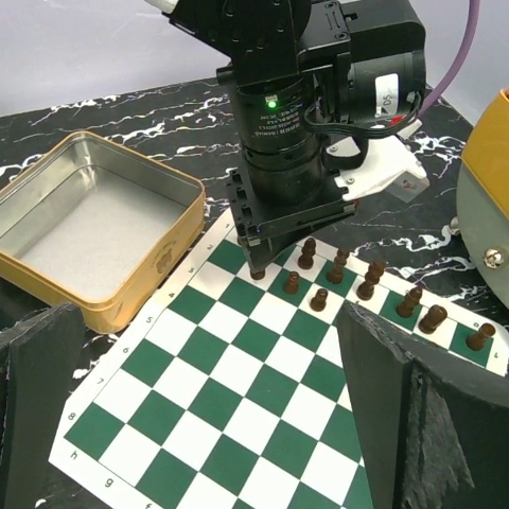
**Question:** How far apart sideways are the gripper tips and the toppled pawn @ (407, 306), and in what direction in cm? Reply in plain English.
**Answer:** My estimate is 18.8 centimetres right.

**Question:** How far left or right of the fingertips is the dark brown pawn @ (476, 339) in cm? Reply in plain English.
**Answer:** Should be 24.9 centimetres right.

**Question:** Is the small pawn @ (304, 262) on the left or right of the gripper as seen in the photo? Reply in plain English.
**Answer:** Right, as far as I can tell.

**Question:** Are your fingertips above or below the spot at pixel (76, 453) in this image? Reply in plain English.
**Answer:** The fingertips appear above the spot at pixel (76, 453) in the image.

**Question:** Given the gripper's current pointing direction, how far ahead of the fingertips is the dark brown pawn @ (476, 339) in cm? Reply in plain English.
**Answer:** Roughly 14.1 centimetres.

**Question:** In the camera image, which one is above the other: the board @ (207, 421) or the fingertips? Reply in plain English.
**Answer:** The fingertips appear above the board @ (207, 421) in the camera image.

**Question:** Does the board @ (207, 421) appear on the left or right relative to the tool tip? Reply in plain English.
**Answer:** The board? left.

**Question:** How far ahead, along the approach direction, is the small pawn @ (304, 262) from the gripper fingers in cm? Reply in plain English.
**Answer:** 23.3 centimetres in the pointing direction.

